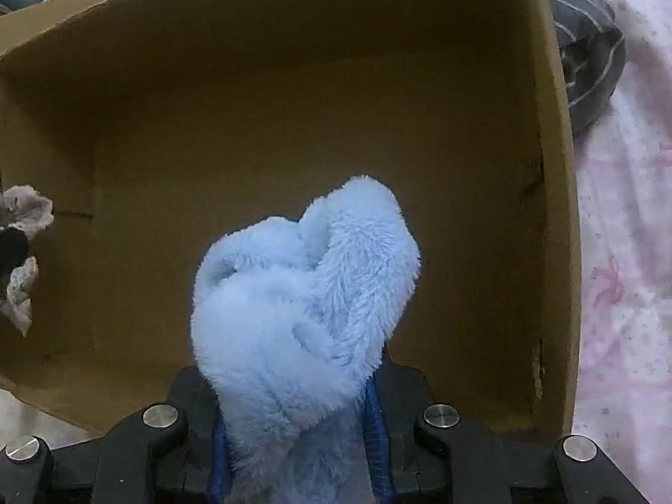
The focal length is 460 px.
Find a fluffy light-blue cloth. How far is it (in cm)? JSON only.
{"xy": [306, 288], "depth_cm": 9.8}
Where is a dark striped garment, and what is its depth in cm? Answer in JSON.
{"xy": [586, 57], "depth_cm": 20.2}
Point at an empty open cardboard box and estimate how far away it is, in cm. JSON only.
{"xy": [277, 87], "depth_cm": 25.3}
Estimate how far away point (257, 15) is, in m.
0.193
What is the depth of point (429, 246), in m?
0.213
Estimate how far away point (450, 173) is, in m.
0.213
